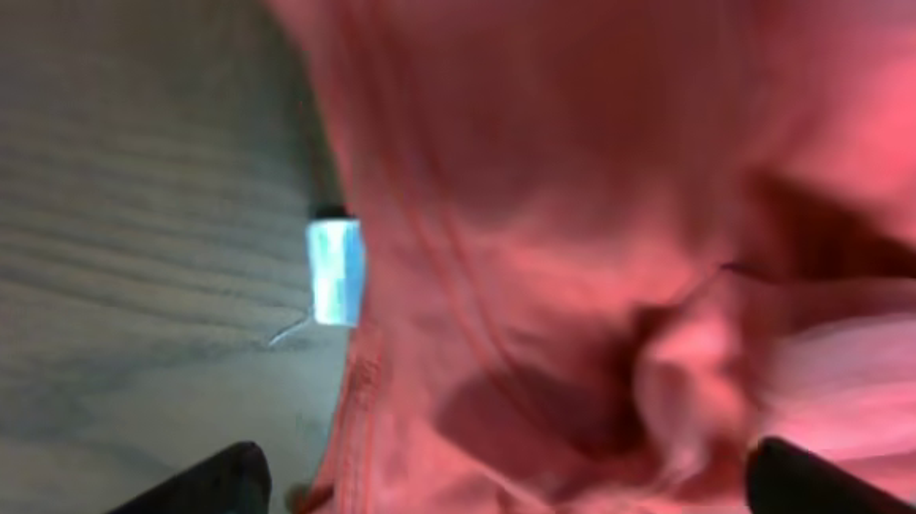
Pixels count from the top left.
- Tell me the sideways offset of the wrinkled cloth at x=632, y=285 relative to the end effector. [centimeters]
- Should be 3.3 centimeters to the right.
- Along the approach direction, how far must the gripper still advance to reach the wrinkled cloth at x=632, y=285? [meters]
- Around 0.051 meters forward.
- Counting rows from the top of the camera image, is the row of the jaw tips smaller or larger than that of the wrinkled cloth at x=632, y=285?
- The row number is larger for the jaw tips.
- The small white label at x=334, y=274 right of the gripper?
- Nope.
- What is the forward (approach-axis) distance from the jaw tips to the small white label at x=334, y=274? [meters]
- 0.064 meters forward.
